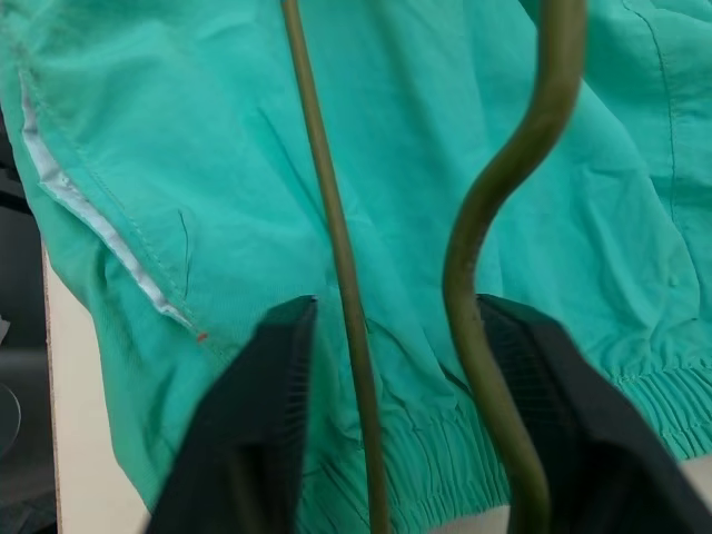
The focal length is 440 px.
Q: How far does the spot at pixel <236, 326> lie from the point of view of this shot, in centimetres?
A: About 11.2 centimetres
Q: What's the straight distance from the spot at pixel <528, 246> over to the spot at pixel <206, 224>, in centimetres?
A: About 9.2 centimetres
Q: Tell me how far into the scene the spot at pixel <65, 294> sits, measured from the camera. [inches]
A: About 4.5 inches
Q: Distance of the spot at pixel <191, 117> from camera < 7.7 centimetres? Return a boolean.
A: False
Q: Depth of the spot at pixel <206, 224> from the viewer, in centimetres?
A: About 11.4 centimetres
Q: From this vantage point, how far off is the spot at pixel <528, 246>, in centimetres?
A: About 12.8 centimetres
